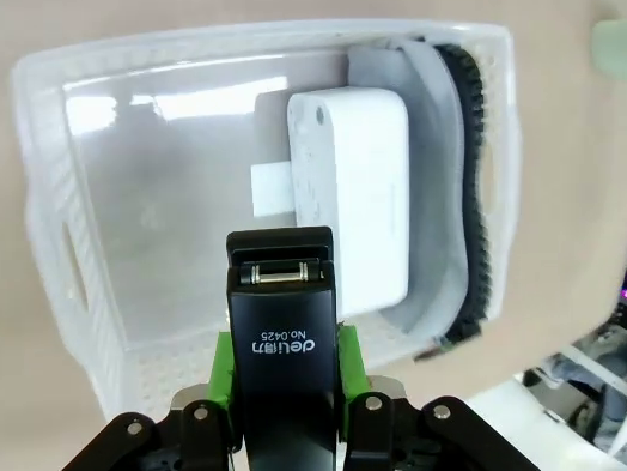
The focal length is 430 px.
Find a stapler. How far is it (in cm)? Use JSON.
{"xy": [281, 330], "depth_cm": 11.4}
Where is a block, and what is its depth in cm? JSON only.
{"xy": [351, 198], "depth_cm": 22.7}
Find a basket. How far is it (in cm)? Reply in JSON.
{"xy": [50, 246], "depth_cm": 18.9}
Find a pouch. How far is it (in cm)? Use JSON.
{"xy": [434, 79], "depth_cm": 20.8}
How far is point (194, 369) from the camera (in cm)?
31.8
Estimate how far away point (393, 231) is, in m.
0.242
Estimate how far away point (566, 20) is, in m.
0.333
